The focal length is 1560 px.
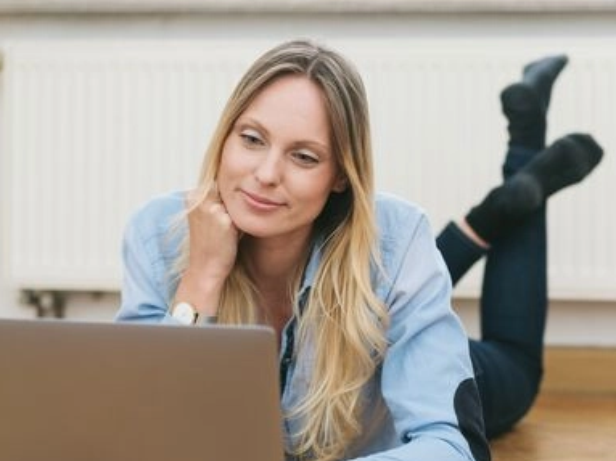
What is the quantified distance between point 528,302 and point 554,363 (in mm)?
681

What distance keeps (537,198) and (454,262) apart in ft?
0.62

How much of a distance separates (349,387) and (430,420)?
0.34ft

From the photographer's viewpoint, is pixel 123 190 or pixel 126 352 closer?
pixel 126 352

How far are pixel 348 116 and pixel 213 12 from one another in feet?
5.56

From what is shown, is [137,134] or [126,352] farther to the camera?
[137,134]

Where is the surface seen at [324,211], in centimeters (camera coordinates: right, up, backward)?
(2, 2, -185)

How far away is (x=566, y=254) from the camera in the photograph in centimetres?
317

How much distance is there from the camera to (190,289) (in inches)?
70.0

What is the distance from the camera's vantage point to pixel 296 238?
6.07 ft

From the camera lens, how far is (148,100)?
132 inches

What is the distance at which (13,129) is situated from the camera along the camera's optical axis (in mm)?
3407

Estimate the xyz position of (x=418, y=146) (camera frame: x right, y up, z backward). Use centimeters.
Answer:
(23, 17, -322)

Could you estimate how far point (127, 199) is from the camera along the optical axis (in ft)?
11.1

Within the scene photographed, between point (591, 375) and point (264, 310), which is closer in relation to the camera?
point (264, 310)

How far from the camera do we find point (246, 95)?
68.3 inches

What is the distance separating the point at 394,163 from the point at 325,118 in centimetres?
151

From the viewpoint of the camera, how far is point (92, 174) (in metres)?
3.38

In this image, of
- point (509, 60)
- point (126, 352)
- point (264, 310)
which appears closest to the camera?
point (126, 352)

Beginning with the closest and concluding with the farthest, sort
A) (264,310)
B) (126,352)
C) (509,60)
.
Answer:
(126,352) → (264,310) → (509,60)

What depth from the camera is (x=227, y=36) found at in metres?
3.38

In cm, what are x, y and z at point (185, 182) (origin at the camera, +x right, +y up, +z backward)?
(-26, 10, -334)

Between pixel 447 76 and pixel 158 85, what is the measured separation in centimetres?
62
